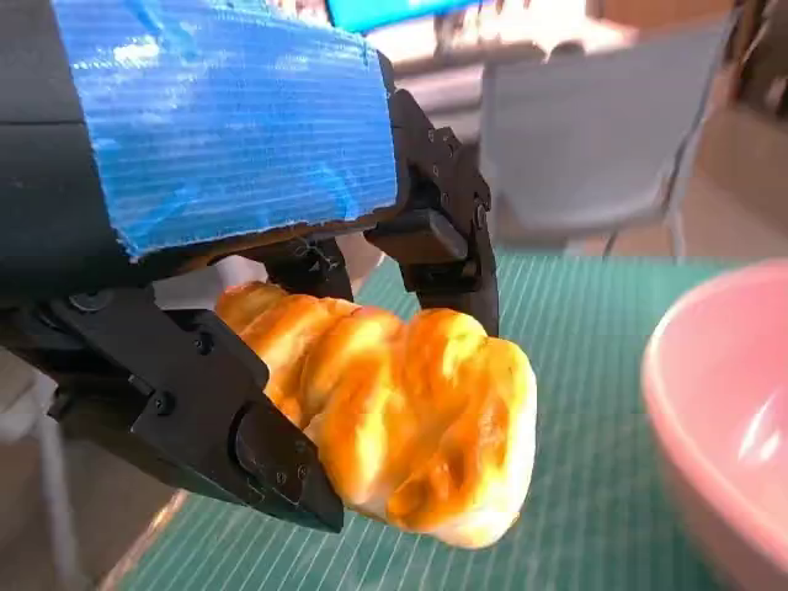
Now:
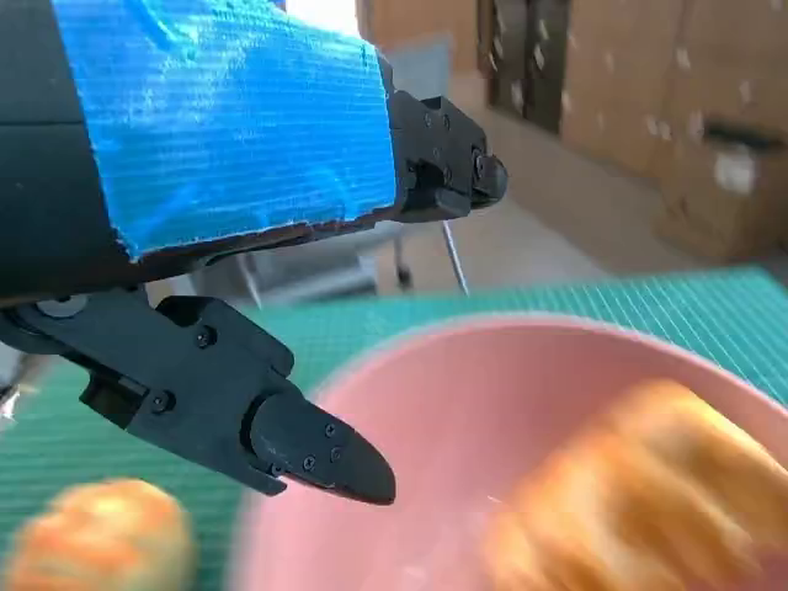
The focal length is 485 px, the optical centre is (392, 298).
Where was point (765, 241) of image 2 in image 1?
out of view
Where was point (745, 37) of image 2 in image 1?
out of view
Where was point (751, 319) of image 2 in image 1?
out of view
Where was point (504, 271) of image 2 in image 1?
hidden
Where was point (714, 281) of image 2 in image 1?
out of view
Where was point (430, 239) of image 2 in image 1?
[640, 241]
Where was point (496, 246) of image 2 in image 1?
[719, 259]
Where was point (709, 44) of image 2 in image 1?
out of view
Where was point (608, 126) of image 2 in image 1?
out of view
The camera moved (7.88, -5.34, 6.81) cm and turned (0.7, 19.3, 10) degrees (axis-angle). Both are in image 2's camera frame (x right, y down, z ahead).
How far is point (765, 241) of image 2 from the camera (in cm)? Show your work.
In image 1: out of view, so can't triangulate
Depth by eye ≈ 154.7 cm
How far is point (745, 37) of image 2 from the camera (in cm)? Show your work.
In image 1: out of view, so can't triangulate
Depth by eye ≈ 155.2 cm
